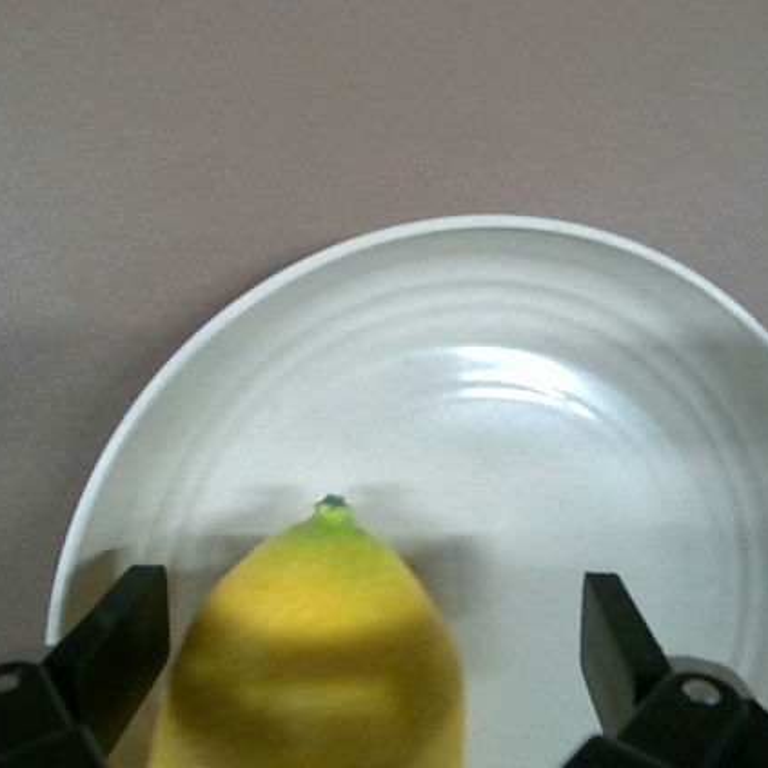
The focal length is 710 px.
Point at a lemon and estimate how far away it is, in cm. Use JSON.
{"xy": [318, 652], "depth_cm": 12.7}
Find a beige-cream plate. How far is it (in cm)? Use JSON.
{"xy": [650, 442], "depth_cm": 18.2}
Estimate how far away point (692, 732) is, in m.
0.10
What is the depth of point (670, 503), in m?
0.18
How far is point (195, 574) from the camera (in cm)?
15.7
